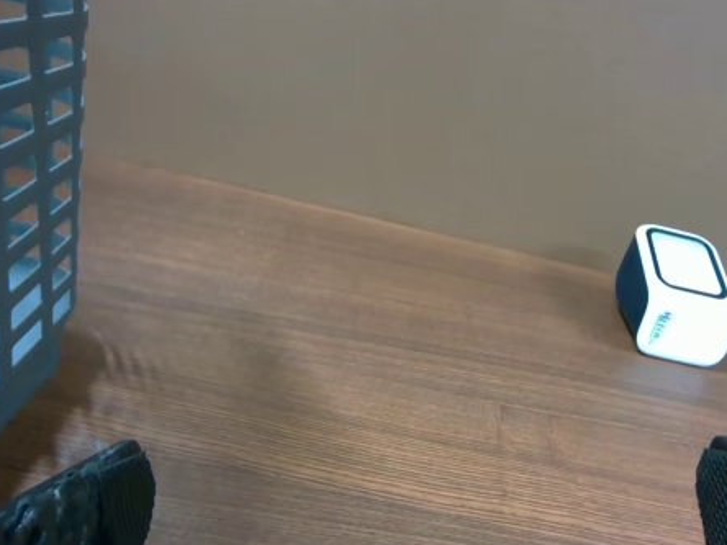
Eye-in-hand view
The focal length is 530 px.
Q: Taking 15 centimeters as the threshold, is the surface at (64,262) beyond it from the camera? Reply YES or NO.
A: YES
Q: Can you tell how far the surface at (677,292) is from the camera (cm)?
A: 44.5 centimeters
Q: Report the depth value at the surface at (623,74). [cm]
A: 51.0 centimeters
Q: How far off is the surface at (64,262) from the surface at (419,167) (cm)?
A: 37.7 centimeters
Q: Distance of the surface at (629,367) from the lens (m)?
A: 0.441 meters
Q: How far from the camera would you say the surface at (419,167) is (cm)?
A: 59.1 centimeters
